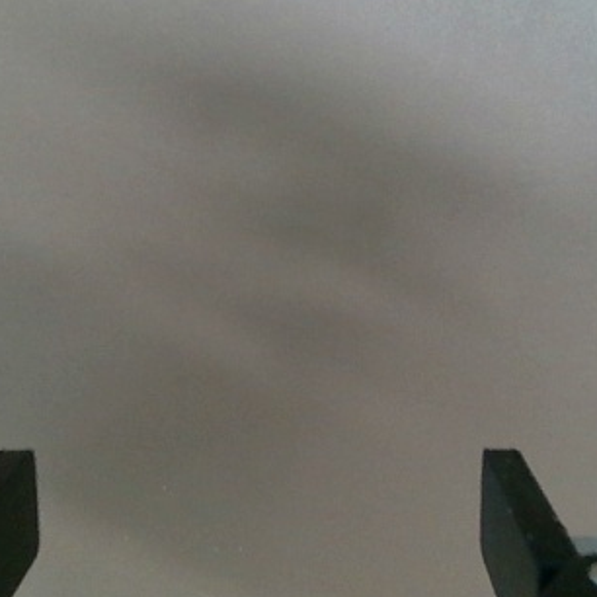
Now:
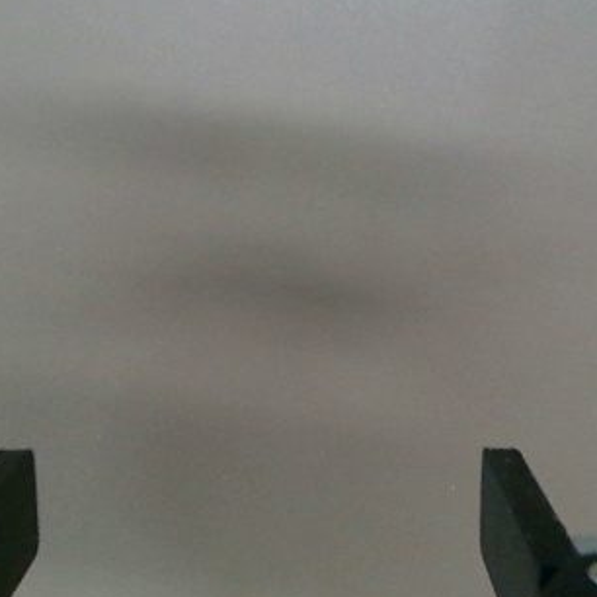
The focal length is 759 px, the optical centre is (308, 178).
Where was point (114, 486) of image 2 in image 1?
hidden
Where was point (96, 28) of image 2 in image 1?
[133, 4]
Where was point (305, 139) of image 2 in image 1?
[334, 208]
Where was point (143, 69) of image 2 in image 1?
[172, 69]
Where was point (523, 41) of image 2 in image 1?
out of view
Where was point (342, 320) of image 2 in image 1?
[310, 418]
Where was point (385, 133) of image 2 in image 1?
[428, 231]
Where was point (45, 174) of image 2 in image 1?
[26, 151]
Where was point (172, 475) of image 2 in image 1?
[70, 516]
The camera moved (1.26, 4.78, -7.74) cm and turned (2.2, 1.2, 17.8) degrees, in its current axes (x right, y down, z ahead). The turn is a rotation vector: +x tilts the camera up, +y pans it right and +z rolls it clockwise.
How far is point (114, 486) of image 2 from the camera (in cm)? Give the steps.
Match in image 1: hidden, so can't triangulate
Depth ≈ 50.1 cm
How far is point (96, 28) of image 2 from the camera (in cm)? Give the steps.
Match in image 1: (133, 4)
Lens distortion: small
Corrected for the turn = (133, 4) rotated by (-2.2, -1.2, -17.8) degrees = (77, 97)
Shift in y = 97 - 28 = 69 px
Pixels from centre = 97 - 178 = -81 px
Depth = (focal length · move down - pixels from centre · move ahead) / shift = (759 · 4.78 - (-81) · (-7.74)) / 69 = (3628.02 - 626.94) / 69 = 3001.08 / 69 = 43.5 cm
